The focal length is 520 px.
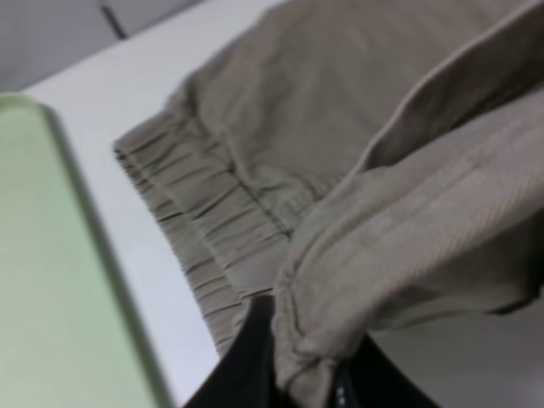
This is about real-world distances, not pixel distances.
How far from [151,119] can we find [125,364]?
15.6 cm

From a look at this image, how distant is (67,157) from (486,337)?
0.27 m

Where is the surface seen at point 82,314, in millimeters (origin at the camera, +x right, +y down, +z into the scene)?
(-103, 62, 285)

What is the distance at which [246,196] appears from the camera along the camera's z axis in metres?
0.30

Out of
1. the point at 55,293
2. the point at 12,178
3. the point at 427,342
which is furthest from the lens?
the point at 12,178

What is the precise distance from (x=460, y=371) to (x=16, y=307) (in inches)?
9.33

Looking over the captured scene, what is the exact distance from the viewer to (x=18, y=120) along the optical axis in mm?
368

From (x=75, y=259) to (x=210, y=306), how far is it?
90mm

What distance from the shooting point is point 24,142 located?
35.6cm

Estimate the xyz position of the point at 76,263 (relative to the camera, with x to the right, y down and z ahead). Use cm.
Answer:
(-11.3, 3.6, 30.3)

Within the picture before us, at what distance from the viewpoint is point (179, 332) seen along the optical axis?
0.905 ft

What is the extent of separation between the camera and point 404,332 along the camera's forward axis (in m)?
0.26

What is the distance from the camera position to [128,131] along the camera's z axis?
0.34 meters

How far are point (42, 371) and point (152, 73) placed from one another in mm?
210

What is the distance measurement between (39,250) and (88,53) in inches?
6.64

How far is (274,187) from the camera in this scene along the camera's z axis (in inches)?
11.58

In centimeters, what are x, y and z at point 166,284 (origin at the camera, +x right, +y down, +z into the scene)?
(-5.9, 4.6, 29.1)

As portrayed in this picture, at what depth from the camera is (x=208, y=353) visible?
0.27 metres

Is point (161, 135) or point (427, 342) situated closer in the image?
point (427, 342)

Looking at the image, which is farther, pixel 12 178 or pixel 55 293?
pixel 12 178

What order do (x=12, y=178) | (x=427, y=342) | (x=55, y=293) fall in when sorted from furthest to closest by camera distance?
(x=12, y=178)
(x=55, y=293)
(x=427, y=342)

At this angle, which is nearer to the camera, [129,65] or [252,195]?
[252,195]

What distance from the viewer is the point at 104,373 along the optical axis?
26.6 cm
